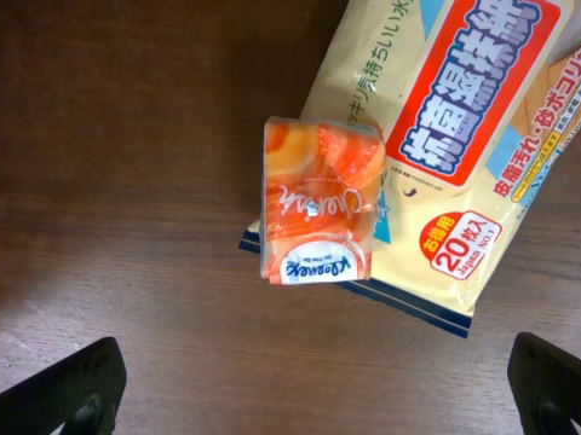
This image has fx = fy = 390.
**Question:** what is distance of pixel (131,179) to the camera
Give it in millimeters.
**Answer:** 232mm

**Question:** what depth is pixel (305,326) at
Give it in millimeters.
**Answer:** 243mm

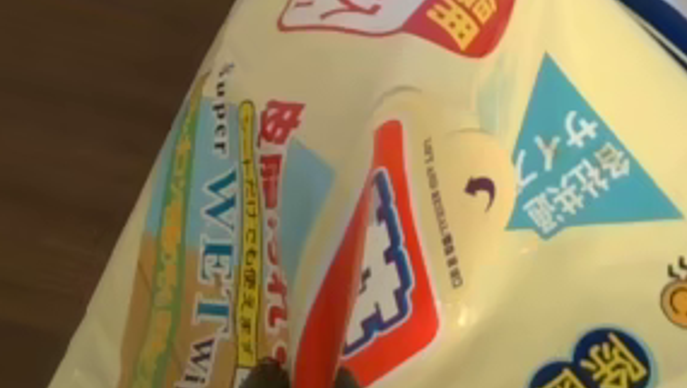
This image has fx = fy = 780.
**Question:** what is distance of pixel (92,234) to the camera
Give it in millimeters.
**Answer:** 244mm

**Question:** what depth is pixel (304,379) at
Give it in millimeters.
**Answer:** 86mm

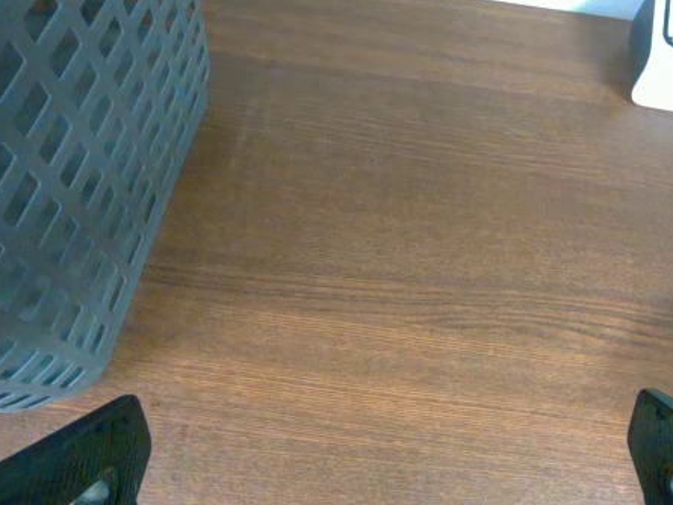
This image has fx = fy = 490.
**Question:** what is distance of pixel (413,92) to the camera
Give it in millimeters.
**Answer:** 518mm

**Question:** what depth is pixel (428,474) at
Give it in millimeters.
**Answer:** 363mm

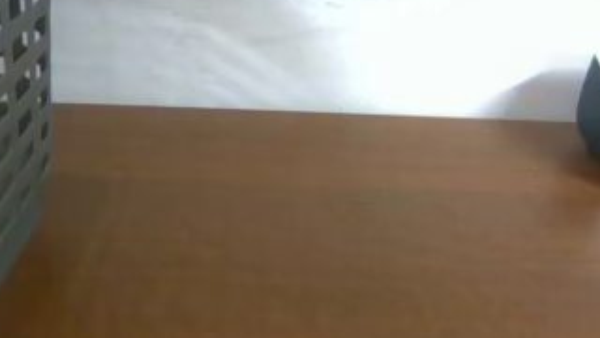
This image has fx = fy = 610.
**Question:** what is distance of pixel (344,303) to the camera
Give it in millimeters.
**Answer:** 377mm

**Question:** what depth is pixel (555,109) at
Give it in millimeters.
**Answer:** 658mm

